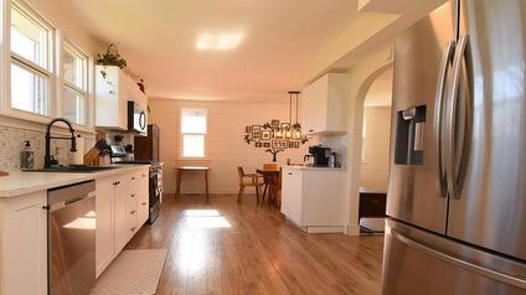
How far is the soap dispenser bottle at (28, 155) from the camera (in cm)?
218.8
